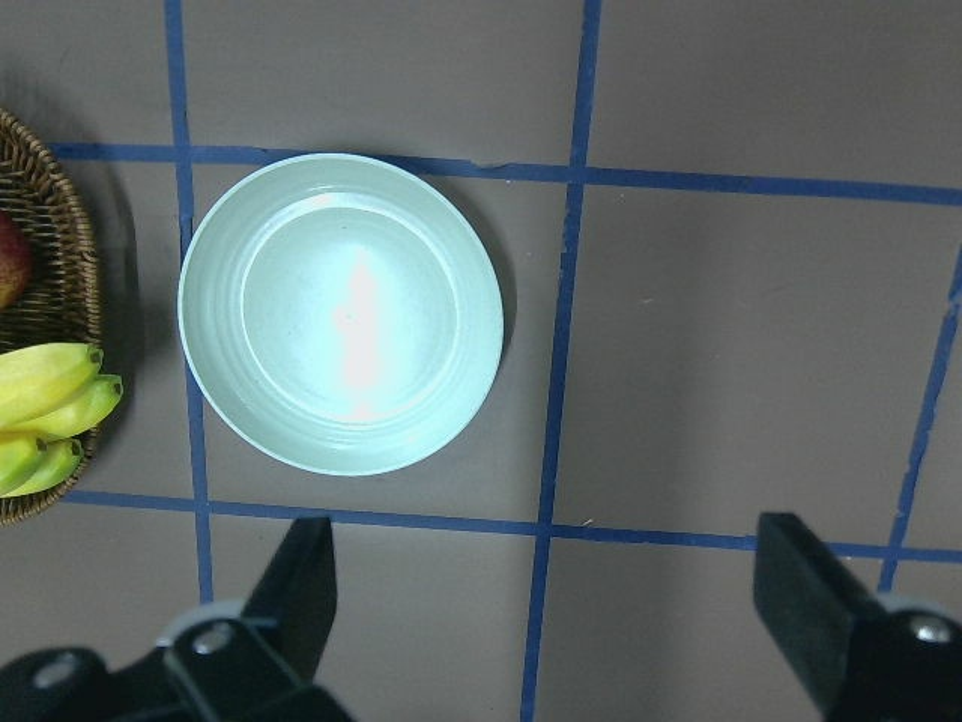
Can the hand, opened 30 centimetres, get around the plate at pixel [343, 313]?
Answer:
yes
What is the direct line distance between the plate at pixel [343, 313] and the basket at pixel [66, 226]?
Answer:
17.2 centimetres
